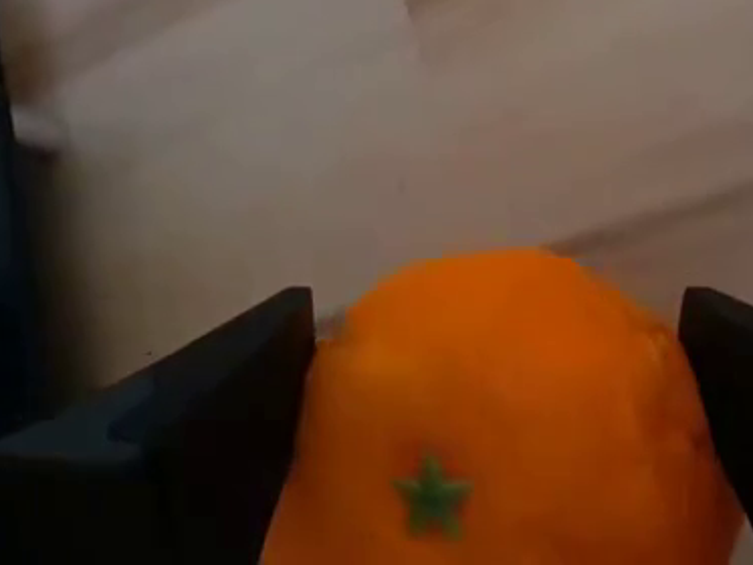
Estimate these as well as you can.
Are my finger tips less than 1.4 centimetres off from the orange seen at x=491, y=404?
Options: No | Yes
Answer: No
